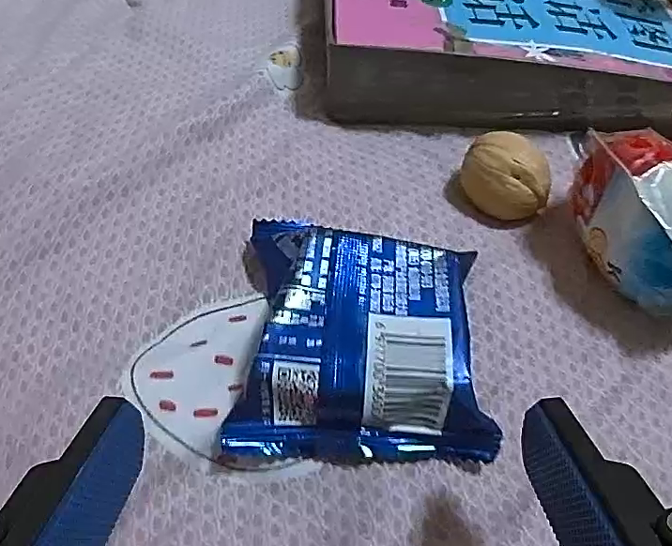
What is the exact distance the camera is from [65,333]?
160 mm

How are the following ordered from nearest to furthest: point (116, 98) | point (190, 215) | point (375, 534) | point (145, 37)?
point (375, 534)
point (190, 215)
point (116, 98)
point (145, 37)

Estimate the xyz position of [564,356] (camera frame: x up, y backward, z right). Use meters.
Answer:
(-0.027, -0.170, 0.071)

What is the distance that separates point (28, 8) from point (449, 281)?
274 millimetres

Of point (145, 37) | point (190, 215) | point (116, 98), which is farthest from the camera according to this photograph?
point (145, 37)

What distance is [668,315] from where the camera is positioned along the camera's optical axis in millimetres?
179

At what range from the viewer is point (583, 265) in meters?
0.194

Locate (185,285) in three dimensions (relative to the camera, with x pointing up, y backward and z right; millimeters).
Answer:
(-4, -175, -46)

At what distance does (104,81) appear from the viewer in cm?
23.1

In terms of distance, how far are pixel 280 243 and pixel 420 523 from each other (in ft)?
0.292

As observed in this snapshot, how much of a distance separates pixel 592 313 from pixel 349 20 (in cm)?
18.8

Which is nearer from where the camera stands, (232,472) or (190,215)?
(232,472)

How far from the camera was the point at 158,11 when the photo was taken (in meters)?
0.269

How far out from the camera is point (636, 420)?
15.5 cm

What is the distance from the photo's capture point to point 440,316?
0.152m

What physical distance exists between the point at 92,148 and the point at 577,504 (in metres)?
0.200

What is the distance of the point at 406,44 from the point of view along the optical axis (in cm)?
26.5

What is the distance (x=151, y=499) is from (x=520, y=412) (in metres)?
0.104

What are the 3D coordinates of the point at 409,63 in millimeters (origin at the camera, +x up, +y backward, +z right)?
(84, -221, 30)

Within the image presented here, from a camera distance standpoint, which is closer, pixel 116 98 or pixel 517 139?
pixel 517 139

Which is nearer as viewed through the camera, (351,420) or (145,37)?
(351,420)

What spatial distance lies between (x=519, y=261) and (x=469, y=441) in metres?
0.075

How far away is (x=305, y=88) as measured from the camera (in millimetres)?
243
